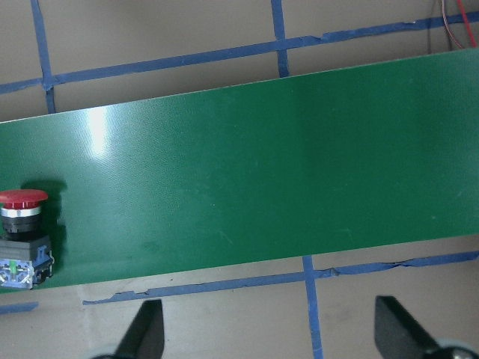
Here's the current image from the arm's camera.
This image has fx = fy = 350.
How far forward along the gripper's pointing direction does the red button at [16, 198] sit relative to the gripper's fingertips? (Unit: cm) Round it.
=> Still 12 cm.
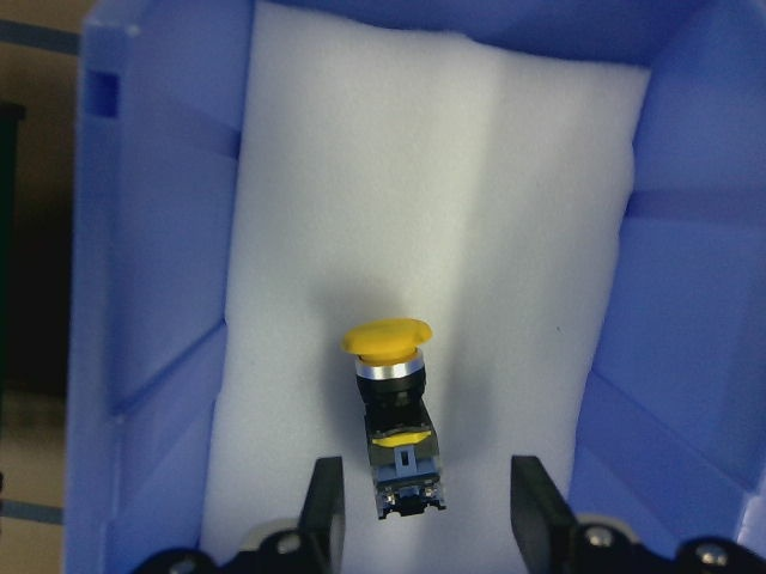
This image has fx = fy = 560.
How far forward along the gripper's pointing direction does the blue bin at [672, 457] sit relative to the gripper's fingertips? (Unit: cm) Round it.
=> Still 4 cm.
